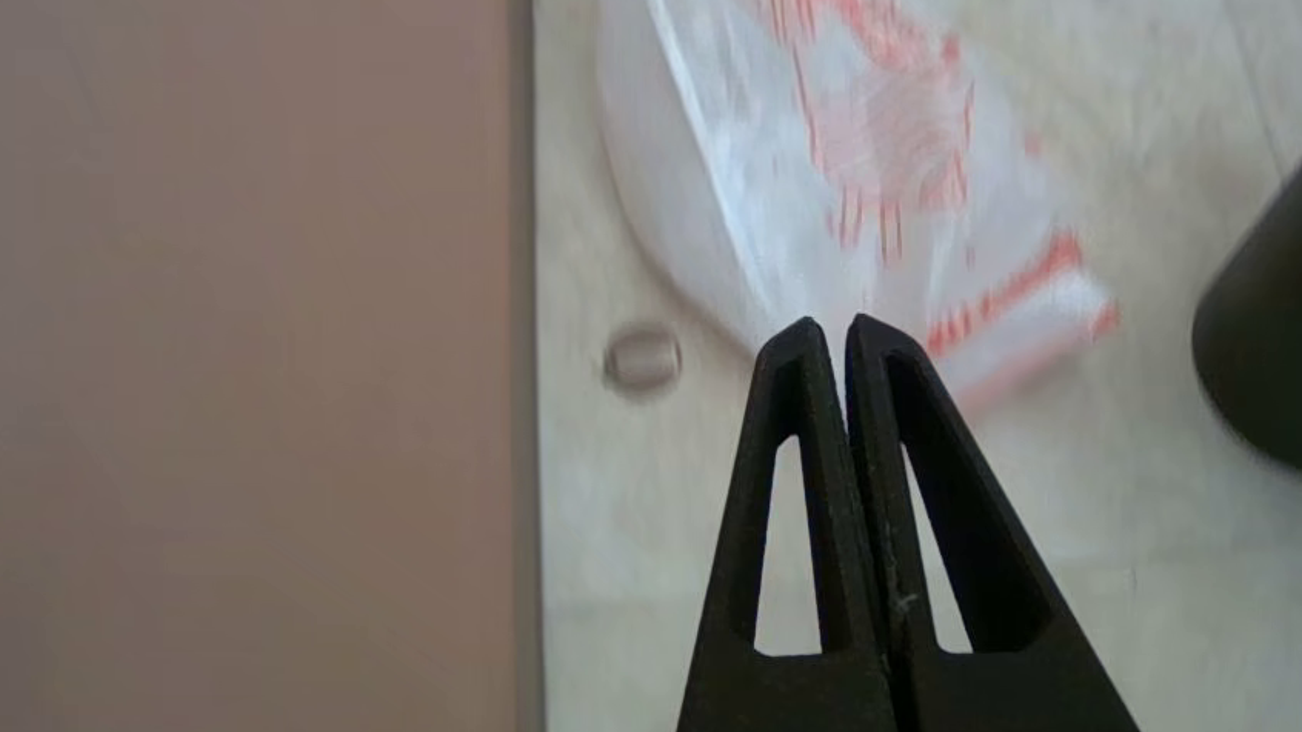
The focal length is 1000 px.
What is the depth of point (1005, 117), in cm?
72.1
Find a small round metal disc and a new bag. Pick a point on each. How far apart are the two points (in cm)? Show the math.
Small round metal disc: at (644, 360), depth ≈ 76.3 cm
New bag: at (831, 120), depth ≈ 71.7 cm
Difference across the image ≈ 22.1 cm
Depth difference = 76.3 − 71.7 = 4.6 cm
Total distance = √(difference across the image² + depth difference²) = √(22.1² + 4.6²) = 22.6 cm
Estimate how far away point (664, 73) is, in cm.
69.0
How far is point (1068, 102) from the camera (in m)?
0.859
